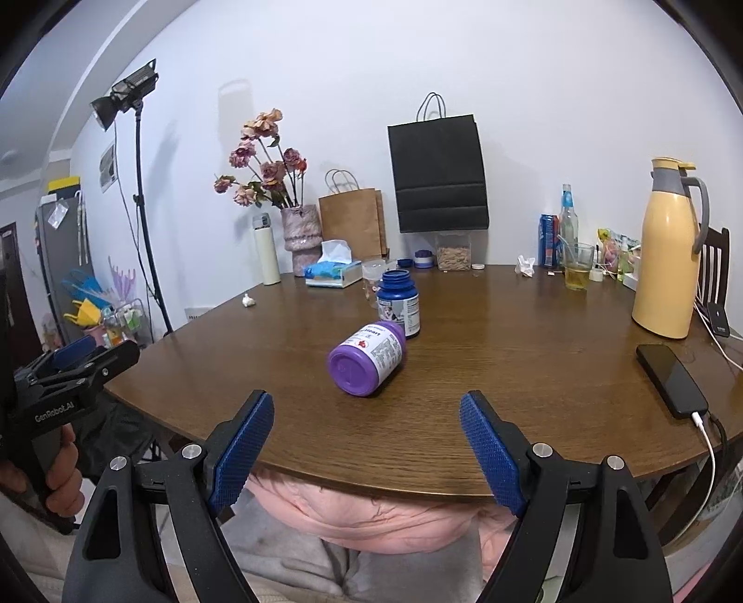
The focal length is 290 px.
[request] Would you say the purple bottle at (x=370, y=355) is narrower than 11cm? Yes or no?
[reply] yes
[request] For the purple bottle at (x=370, y=355) to reach the flower vase, which depth direction relative to the camera is needed: farther or closer?
[reply] farther
[request] quick depth q: does the flower vase need to go farther from the cam or closer to the cam to get to the blue bottle at (x=395, y=296)?
[reply] closer
